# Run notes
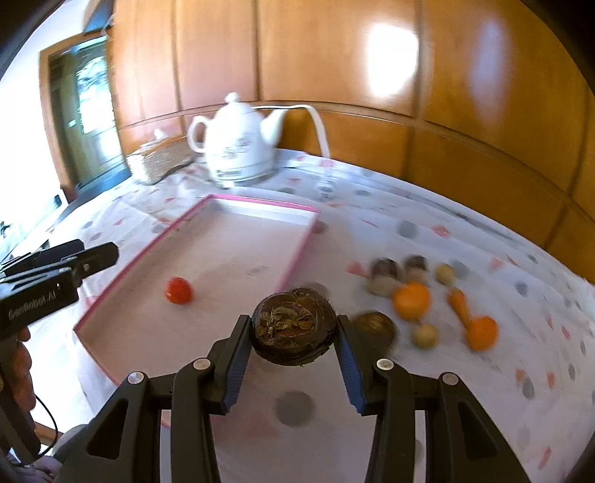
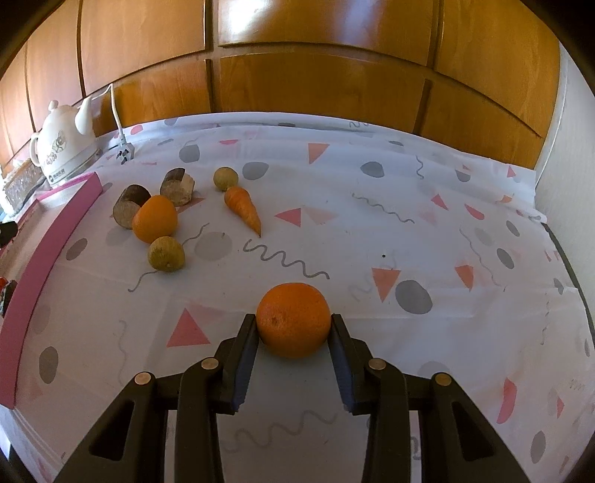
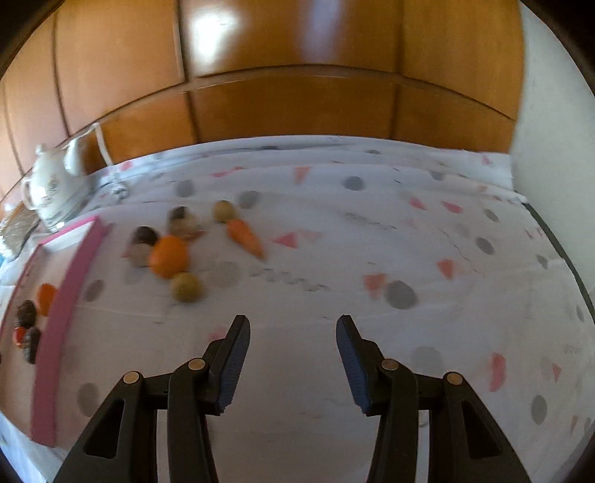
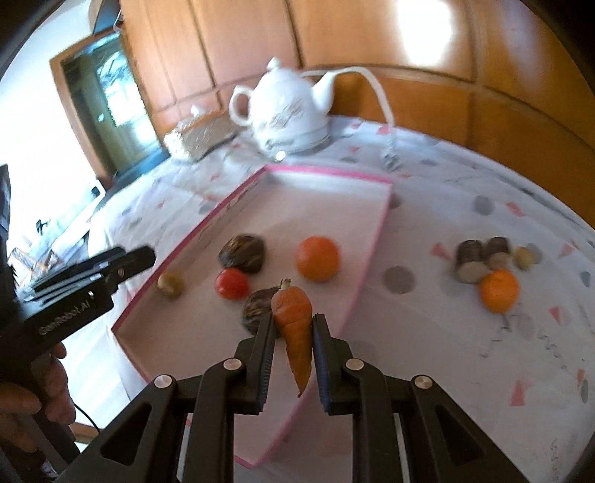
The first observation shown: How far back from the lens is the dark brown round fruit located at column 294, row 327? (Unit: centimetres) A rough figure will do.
Roughly 10 centimetres.
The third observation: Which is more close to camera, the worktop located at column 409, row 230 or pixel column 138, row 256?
Looks like pixel column 138, row 256.
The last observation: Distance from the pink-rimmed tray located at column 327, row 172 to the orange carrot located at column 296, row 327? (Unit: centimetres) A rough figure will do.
My estimate is 23 centimetres.
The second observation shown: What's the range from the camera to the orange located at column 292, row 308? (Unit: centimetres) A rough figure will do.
Estimated at 10 centimetres.
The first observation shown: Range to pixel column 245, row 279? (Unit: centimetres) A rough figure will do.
It's roughly 25 centimetres from the lens.
